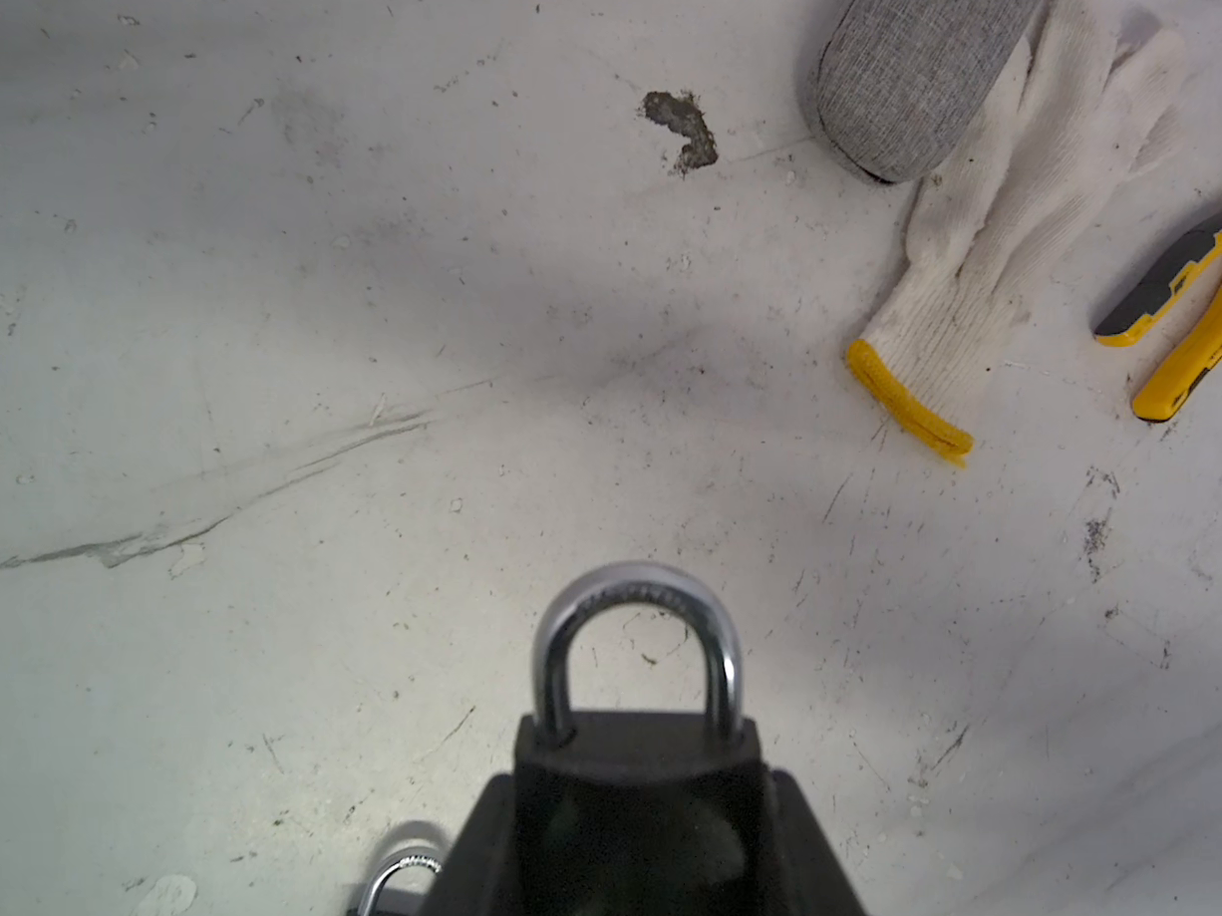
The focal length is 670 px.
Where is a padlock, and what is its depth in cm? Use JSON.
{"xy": [643, 788], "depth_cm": 8.1}
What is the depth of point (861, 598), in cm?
27.0
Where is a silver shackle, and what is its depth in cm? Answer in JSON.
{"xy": [656, 585], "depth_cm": 8.3}
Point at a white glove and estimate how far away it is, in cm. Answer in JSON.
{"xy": [1074, 125], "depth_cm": 27.0}
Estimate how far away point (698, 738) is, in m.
0.088
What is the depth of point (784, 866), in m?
0.075
